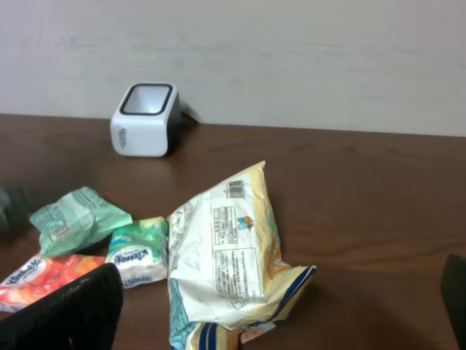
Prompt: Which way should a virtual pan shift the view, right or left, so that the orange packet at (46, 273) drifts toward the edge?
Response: right

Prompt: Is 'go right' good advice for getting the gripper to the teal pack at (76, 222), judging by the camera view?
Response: no

